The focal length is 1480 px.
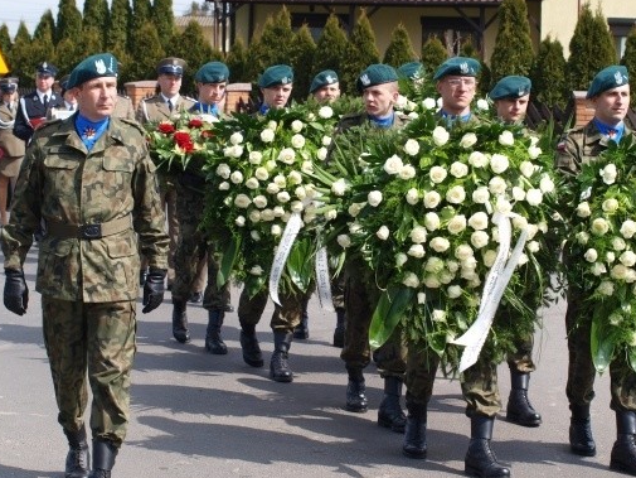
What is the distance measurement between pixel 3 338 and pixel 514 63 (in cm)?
1820

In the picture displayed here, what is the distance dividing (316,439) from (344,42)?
22.5m

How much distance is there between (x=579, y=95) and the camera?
71.2ft

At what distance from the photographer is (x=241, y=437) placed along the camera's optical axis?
8077 millimetres

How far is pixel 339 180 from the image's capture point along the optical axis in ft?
24.9

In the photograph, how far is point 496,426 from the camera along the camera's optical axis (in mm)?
8444

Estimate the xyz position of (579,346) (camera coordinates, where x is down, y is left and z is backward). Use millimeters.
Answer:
(550, -1345, -7616)

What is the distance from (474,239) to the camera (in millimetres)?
6949

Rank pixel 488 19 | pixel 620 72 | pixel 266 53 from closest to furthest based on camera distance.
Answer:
pixel 620 72 < pixel 266 53 < pixel 488 19

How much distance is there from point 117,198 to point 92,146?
0.26 metres

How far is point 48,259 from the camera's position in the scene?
21.9 ft

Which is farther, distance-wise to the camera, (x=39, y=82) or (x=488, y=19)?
(x=488, y=19)

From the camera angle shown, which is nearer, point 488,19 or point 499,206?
point 499,206

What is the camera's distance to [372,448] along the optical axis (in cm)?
790

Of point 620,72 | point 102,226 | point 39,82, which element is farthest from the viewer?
point 39,82

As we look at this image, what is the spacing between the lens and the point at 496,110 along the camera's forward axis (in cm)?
927

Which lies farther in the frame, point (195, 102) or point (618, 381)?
point (195, 102)

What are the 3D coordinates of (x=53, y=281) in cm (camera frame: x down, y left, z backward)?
(19, 118, -662)

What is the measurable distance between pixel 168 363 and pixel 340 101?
2156 millimetres

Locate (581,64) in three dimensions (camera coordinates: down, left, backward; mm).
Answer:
(-3154, -4776, -26924)

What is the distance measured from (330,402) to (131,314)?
2652mm

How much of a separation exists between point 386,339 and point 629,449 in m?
1.36

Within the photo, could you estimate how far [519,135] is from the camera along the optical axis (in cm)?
719
